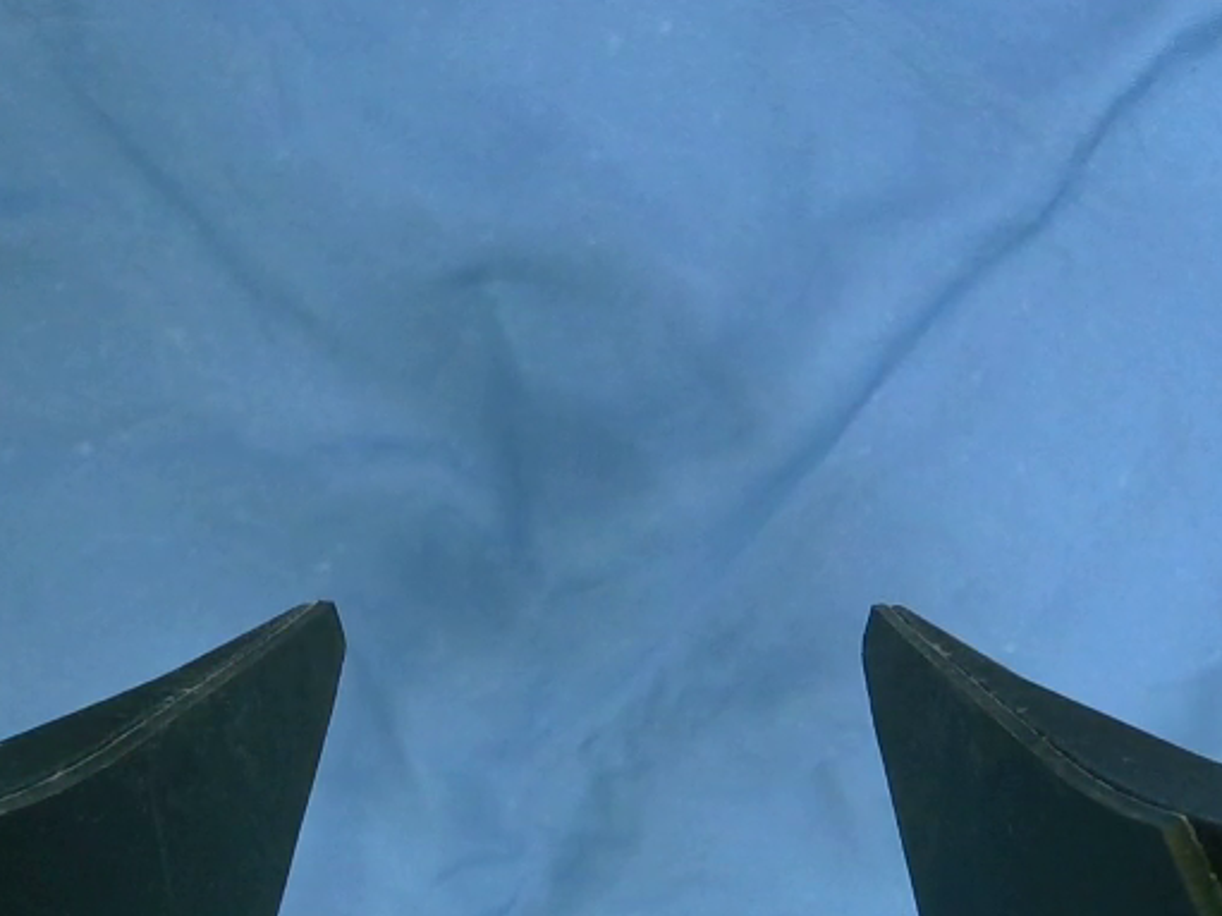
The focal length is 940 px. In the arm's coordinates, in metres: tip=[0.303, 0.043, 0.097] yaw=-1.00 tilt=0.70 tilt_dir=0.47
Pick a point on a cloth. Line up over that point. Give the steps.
Cloth: pixel (603, 307)
Spot straight below the gripper: (586, 528)
Offset right in the picture: about 0.005 m
Offset up in the picture: about 0.053 m
Picture right, in the arm's axes = (cos(yaw), sin(yaw)) = (cos(-1.00), sin(-1.00)) = (0.540, -0.841)
Picture up, in the arm's axes = (-sin(yaw), cos(yaw)) = (0.841, 0.540)
Move = offset right * picture right + offset up * picture up = 0.005 * (0.540, -0.841) + 0.053 * (0.841, 0.540) = (0.047, 0.024) m
Goal = tip + move = (0.303, 0.043) + (0.047, 0.024) = (0.350, 0.067) m
Distance to move = sqrt(0.047^2 + 0.024^2) = 0.053 m
Already lined up (within 0.02 m)? 0.053 >= 0.02, so no
